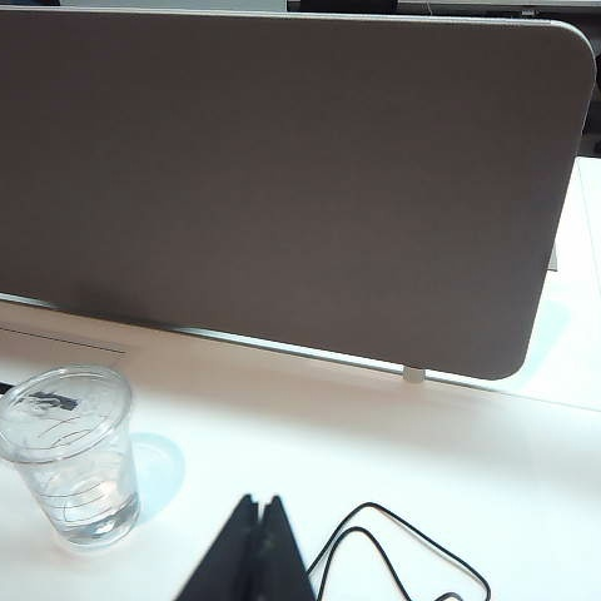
Let me know the length of the taller cup at pixel (66, 452). Roughly is fine.

14cm

Find the depth of the taller cup at pixel (66, 452). Roughly is fine.

38cm

Please check if the taller cup at pixel (66, 452)'s width goes beyond 3.8cm. (Y/N)

Y

